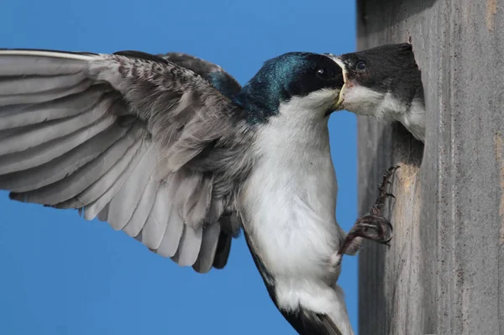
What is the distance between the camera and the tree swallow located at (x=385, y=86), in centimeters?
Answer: Maybe 42.5 centimeters.
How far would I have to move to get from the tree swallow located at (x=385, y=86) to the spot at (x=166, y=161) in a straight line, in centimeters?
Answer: 6.7 centimeters or so.
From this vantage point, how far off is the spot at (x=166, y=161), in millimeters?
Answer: The spot at (x=166, y=161) sits about 424 millimeters away.
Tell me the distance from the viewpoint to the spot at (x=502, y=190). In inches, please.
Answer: I'd say 14.9 inches.
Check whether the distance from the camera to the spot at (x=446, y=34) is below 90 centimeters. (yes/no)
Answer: Yes
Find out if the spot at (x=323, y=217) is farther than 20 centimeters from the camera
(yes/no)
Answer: Yes
